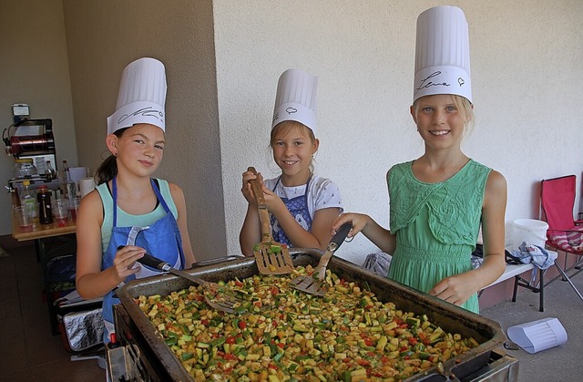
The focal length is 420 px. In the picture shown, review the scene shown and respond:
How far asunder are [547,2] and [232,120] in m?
2.79

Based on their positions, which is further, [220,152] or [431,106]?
[220,152]

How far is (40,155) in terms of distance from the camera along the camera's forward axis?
4035mm

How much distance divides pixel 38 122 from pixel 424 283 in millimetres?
4386

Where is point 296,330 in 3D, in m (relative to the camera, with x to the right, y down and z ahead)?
(0.01, 0.26, 0.80)

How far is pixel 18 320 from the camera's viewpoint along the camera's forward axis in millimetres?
2787

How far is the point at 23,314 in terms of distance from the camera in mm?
2859

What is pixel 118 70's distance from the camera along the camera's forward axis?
289cm

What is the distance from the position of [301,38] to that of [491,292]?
2.18 metres

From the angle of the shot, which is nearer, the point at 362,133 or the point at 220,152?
the point at 220,152

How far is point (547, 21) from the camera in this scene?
123 inches

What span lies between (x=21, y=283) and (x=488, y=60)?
3925 mm

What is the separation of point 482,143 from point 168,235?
2351mm

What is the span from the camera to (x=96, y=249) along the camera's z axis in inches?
43.6

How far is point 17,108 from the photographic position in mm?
4402

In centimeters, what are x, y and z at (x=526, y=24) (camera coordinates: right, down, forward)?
(165, -117, 296)

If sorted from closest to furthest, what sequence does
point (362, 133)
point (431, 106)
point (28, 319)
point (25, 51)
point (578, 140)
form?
1. point (431, 106)
2. point (362, 133)
3. point (28, 319)
4. point (578, 140)
5. point (25, 51)

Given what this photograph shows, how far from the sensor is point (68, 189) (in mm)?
3174

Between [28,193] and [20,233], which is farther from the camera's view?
[28,193]

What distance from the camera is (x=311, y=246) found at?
4.21ft

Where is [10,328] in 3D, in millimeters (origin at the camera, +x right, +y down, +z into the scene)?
(-1782, 872, 2678)

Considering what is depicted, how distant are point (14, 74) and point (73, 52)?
67cm

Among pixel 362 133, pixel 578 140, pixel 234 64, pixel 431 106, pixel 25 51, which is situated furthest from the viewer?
pixel 25 51
